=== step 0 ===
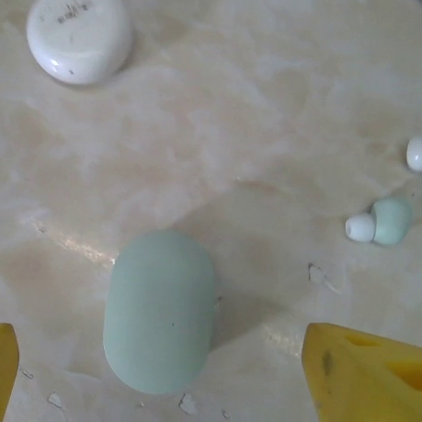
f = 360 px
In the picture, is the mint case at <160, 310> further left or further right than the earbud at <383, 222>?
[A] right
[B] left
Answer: B
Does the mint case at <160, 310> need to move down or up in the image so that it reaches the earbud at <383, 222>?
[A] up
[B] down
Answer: A
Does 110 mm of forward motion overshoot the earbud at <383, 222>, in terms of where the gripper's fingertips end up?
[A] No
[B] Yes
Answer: B
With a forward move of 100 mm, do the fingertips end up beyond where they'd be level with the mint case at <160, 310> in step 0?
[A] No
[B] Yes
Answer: B
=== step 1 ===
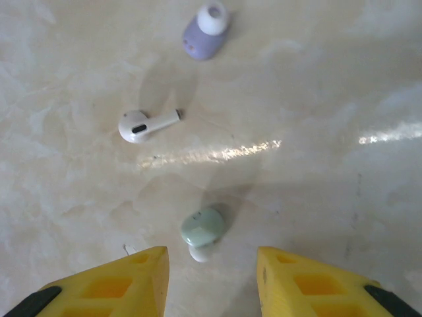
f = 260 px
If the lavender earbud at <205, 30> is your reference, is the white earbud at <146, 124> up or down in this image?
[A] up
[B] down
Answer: B
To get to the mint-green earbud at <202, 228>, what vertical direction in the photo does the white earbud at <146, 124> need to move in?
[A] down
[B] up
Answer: A
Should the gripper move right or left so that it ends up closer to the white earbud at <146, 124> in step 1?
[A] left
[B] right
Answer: A
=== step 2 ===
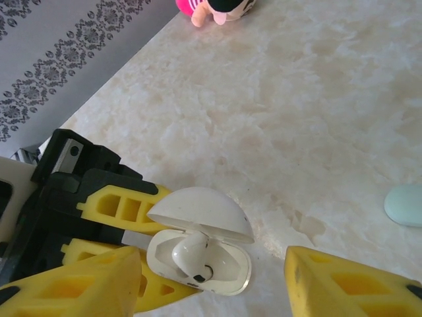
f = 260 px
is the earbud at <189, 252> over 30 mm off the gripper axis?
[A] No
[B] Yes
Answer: A
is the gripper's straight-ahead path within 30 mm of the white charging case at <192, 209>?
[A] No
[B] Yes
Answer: B
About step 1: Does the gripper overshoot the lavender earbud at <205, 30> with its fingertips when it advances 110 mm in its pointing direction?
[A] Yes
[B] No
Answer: A
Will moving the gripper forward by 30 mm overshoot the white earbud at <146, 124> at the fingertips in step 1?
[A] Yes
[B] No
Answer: B
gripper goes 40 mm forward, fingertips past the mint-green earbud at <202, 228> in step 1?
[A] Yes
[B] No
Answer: A
